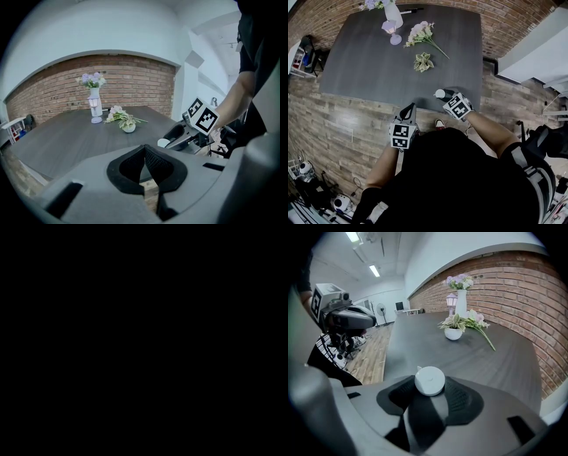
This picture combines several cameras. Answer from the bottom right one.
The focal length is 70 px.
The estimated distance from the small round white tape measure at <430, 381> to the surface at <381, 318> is 4.9 m.
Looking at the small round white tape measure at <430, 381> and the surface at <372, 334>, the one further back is the surface at <372, 334>.
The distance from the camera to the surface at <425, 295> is 1.5 m.
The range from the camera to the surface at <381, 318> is 3.5 m.
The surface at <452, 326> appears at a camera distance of 0.2 m.
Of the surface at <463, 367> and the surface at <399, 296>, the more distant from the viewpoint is the surface at <399, 296>.
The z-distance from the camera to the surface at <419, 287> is 1.6 m.
